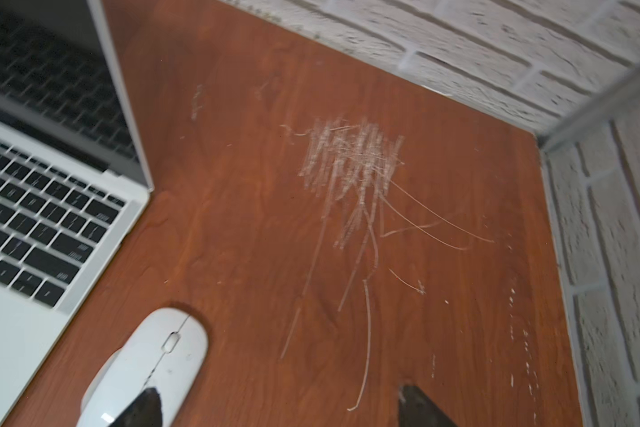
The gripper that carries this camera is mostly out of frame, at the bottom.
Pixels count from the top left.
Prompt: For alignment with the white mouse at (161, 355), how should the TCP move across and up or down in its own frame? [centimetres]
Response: You'd move 9 centimetres left and 9 centimetres down.

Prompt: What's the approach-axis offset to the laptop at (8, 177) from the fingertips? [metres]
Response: Approx. 0.20 metres.

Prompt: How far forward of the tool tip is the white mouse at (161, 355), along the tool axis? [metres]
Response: 0.10 metres along the approach axis.

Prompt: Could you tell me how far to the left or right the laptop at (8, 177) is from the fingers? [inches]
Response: It's 10 inches left.

